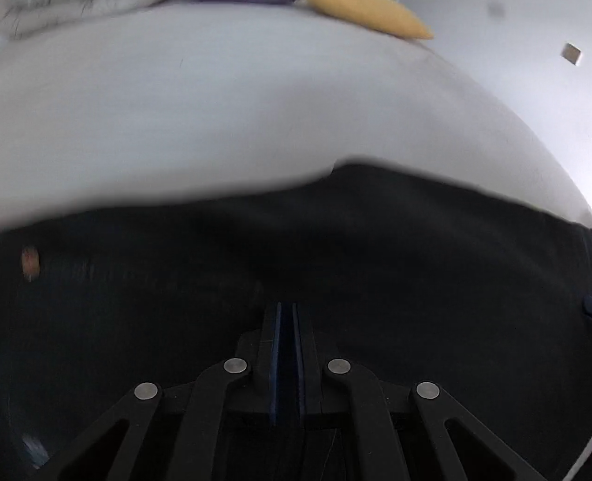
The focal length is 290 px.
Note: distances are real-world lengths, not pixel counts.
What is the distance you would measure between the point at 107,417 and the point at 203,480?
0.112ft

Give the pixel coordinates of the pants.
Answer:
[386,261]

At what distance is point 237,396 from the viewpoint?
0.236 feet

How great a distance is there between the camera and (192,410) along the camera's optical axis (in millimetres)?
60

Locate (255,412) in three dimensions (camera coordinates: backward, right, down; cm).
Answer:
(-6.6, -1.0, 4.5)

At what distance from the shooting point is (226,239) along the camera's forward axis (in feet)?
0.484

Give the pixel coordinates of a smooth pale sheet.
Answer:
(199, 113)

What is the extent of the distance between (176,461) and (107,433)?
2.3 cm

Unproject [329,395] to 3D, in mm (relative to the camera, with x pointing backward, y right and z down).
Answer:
(-73, 10, 43)

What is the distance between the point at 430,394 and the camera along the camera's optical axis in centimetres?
6.6

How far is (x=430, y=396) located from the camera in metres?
0.065

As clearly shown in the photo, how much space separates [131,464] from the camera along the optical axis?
0.135 feet

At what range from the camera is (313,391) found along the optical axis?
2.93 inches

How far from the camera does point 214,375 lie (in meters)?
0.075
